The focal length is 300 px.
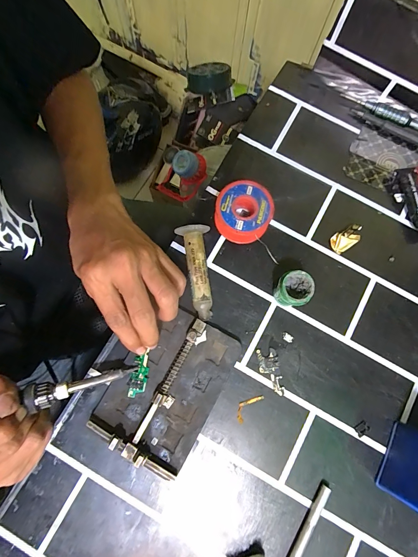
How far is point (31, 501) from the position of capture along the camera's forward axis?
0.832 feet

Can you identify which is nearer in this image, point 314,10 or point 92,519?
point 92,519

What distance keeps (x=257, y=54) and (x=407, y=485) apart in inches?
45.97

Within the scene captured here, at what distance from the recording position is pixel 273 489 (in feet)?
0.858

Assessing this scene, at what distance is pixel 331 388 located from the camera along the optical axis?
280 mm

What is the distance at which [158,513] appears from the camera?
253 mm

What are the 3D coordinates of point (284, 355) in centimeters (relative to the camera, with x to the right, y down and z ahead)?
(7.0, 7.2, 28.1)

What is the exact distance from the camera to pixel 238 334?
0.286 metres

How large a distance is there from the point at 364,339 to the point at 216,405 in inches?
6.04

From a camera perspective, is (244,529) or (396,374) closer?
(244,529)

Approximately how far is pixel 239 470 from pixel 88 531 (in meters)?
0.134

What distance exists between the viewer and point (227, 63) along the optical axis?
1.056m

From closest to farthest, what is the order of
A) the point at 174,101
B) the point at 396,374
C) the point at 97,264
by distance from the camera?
the point at 97,264 → the point at 396,374 → the point at 174,101

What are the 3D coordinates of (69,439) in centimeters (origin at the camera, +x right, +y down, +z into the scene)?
(-12.2, 14.1, 26.4)

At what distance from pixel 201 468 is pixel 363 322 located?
0.661ft

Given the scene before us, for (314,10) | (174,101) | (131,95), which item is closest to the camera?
(314,10)

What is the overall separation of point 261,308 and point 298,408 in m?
0.096

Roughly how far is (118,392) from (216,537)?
5.65 inches

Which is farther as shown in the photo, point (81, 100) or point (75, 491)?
point (81, 100)

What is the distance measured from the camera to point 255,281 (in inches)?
11.63

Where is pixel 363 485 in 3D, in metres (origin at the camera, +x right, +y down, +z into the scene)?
(0.135, 0.181, 0.263)

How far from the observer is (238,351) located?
275 mm

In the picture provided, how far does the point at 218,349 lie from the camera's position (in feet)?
0.903
